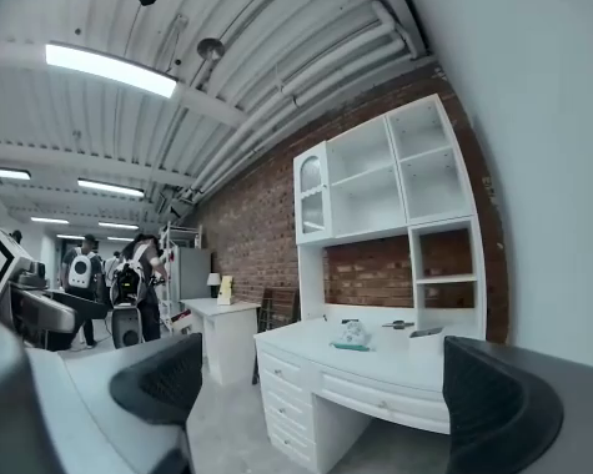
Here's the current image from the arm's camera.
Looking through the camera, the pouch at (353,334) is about 73cm away.
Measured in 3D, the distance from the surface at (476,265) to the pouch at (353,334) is 60cm.
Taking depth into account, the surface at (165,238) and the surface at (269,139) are 275cm apart.
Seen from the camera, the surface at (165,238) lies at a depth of 328cm.
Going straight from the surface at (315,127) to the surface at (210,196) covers 254cm.
